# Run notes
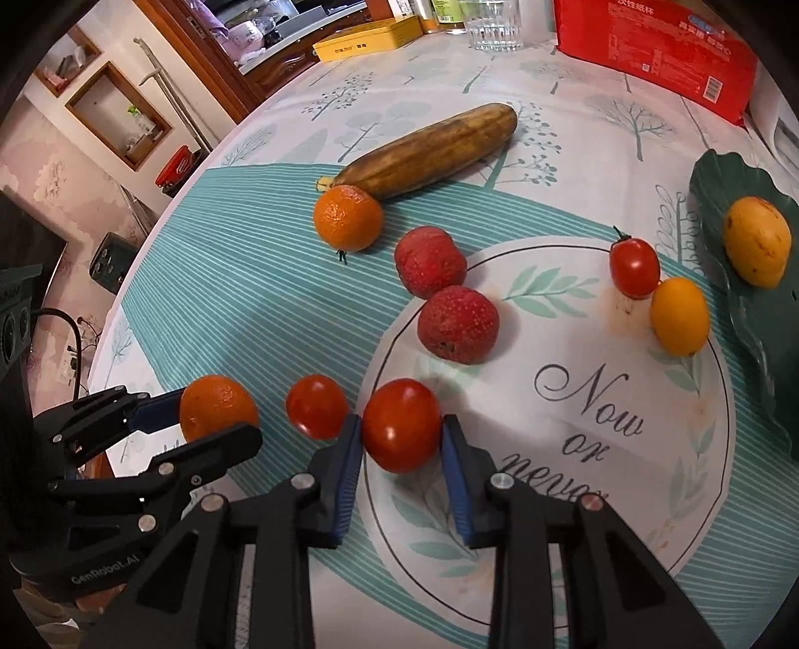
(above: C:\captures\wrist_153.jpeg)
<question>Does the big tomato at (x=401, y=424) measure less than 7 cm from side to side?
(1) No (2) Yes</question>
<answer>2</answer>
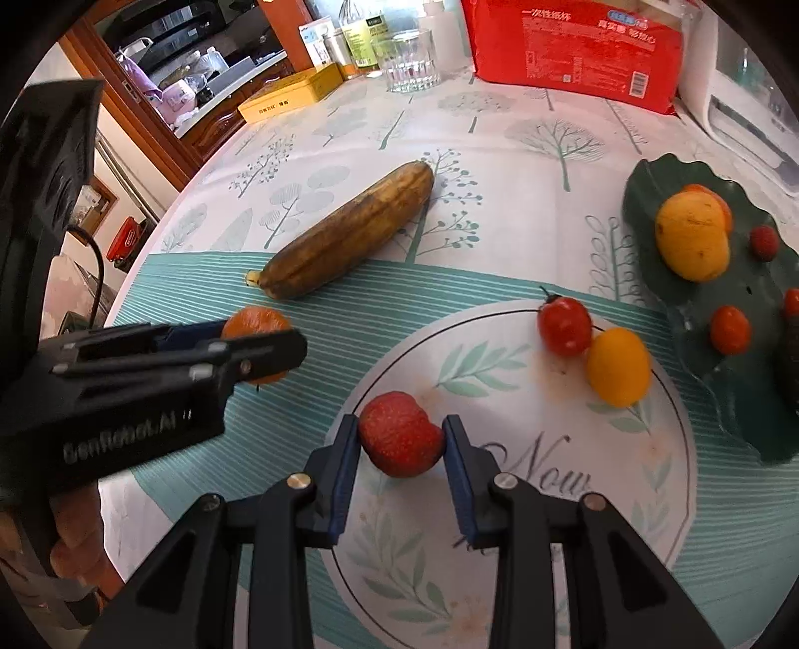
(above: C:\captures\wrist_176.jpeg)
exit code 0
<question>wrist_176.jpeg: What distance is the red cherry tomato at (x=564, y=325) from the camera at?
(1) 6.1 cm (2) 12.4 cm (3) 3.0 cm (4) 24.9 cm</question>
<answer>2</answer>
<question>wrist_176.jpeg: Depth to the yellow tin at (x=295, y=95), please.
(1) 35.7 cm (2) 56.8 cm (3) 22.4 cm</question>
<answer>1</answer>
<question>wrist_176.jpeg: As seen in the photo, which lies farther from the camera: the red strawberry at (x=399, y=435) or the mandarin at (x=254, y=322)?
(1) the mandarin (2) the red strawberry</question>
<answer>1</answer>
